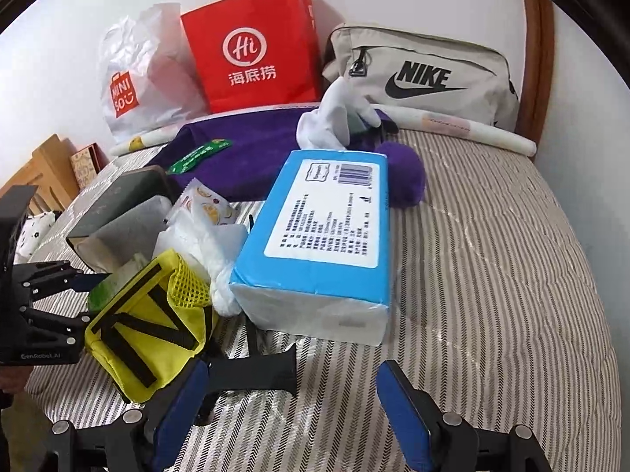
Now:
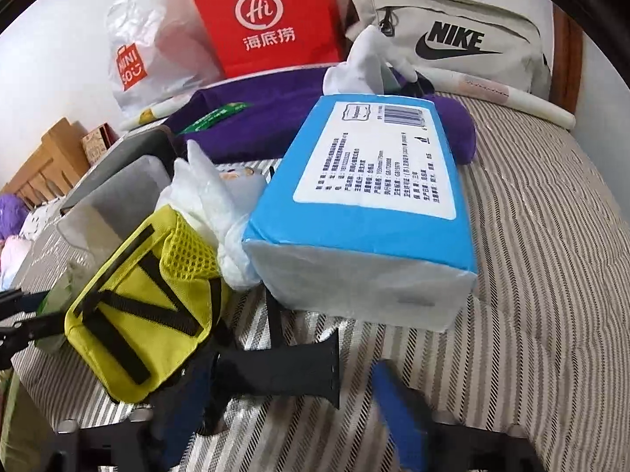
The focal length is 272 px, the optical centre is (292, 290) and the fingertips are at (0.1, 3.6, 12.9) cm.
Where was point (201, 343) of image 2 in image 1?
[197, 354]
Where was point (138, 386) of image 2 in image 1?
[147, 388]
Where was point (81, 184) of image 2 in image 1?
[85, 214]
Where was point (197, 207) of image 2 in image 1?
[196, 251]
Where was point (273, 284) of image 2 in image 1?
[250, 312]
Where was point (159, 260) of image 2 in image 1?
[165, 292]
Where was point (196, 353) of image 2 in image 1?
[191, 362]
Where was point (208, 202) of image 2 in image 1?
[206, 251]
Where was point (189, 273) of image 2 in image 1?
[189, 303]
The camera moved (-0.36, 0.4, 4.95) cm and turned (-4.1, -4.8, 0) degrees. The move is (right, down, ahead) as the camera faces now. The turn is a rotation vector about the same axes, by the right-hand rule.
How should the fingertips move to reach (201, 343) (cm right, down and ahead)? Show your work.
In image 1: (197, 354)
Lens distortion: too large to triangulate
Depth by eye: about 13.7 cm
Right of the camera: about -4.8 cm
Down from the camera: about 2.8 cm
From the fingertips = (right, down, depth) - fingertips = (-4.8, 2.8, 13.7) - (0.1, 3.6, 12.9) = (-4.9, -0.8, 0.8) cm
Would closing now pinch that exact spot? maybe
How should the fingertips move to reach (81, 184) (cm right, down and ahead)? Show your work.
In image 1: (85, 214)
Lens distortion: too large to triangulate
Depth by eye: about 19.3 cm
Right of the camera: about -20.9 cm
Down from the camera: about -10.5 cm
From the fingertips = (right, down, depth) - fingertips = (-20.9, -10.5, 19.3) - (0.1, 3.6, 12.9) = (-21.0, -14.1, 6.4) cm
Would closing now pinch that exact spot? no
